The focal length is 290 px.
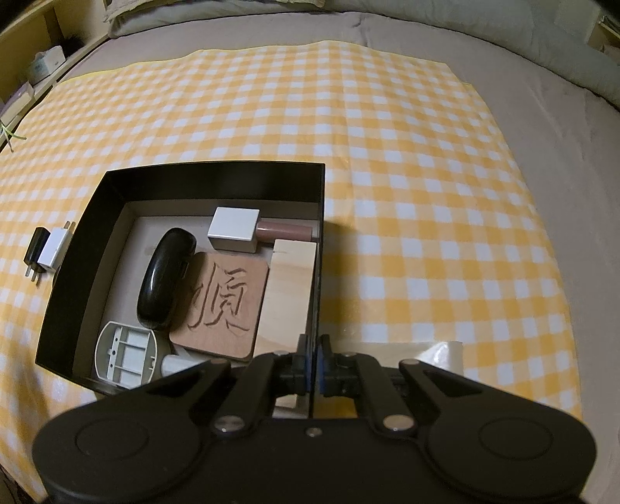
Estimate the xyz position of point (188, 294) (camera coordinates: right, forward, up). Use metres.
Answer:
(-0.097, 0.204, -0.019)

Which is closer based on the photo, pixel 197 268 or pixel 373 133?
pixel 197 268

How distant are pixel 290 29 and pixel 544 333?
29.92 inches

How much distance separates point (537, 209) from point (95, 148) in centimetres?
64.4

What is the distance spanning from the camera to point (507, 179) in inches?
12.03

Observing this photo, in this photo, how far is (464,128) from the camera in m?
0.347

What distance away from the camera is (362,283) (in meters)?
0.238

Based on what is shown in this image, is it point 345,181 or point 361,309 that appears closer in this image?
point 361,309

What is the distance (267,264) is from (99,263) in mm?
160

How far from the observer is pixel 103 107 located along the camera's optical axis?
36.8cm

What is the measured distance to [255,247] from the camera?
237 mm

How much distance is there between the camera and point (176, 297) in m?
0.187

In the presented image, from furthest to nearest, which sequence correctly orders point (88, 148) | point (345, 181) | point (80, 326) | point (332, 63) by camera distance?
point (332, 63)
point (88, 148)
point (345, 181)
point (80, 326)

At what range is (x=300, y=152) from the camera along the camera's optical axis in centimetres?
30.2

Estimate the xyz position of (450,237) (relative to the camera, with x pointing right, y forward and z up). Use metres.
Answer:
(0.132, 0.260, 0.031)

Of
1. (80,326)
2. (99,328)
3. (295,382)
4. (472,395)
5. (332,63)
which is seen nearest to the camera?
(472,395)

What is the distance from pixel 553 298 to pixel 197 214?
1.245 ft

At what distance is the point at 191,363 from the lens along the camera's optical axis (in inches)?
7.09

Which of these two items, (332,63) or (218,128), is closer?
(218,128)

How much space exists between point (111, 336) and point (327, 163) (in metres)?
0.270

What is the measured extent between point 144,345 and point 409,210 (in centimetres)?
26.7

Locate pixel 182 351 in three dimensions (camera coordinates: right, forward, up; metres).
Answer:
(-0.103, 0.200, -0.064)

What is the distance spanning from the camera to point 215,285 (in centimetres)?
20.8
